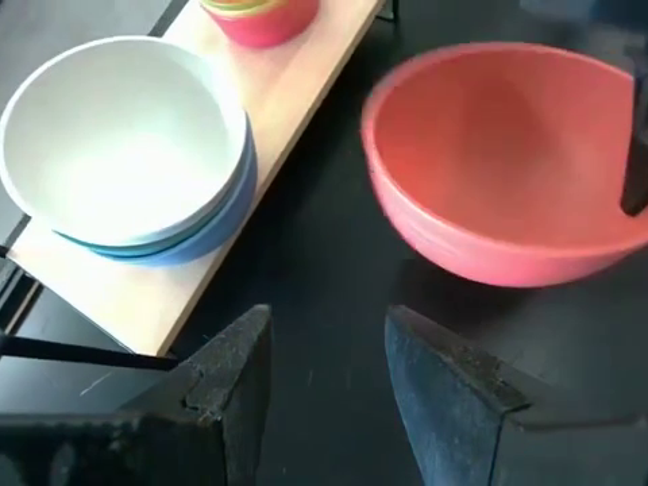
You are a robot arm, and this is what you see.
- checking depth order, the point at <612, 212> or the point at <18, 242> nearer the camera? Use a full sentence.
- From the camera's viewpoint, the closer of the point at <612, 212> and the point at <18, 242> is the point at <612, 212>.
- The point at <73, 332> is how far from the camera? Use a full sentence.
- Judging by eye, the point at <73, 332> is 390 millimeters from the camera.
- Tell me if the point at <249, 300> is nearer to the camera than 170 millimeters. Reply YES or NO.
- NO
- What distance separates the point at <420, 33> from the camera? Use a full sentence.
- The point at <420, 33> appears at a camera distance of 431 millimeters.
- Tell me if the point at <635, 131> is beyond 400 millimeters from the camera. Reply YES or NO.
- NO
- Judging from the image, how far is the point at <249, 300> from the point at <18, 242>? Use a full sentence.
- A string stretched from the point at <249, 300> to the point at <18, 242> would measure 223 millimeters.
